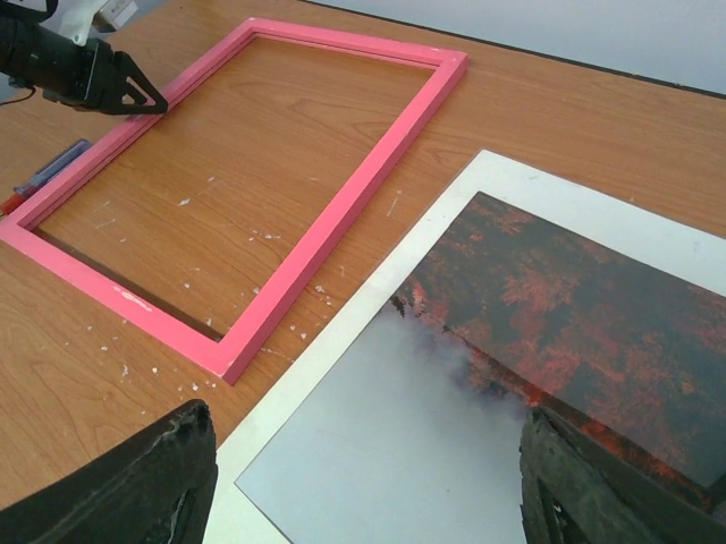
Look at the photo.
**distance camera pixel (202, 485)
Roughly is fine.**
approximately 9 centimetres

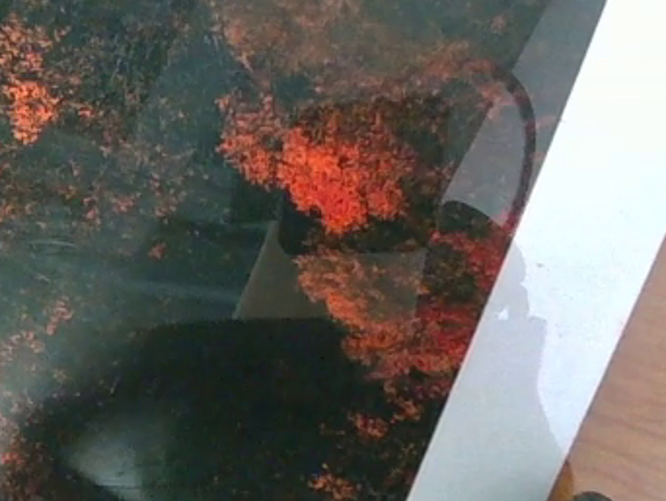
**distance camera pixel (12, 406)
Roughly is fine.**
approximately 10 centimetres

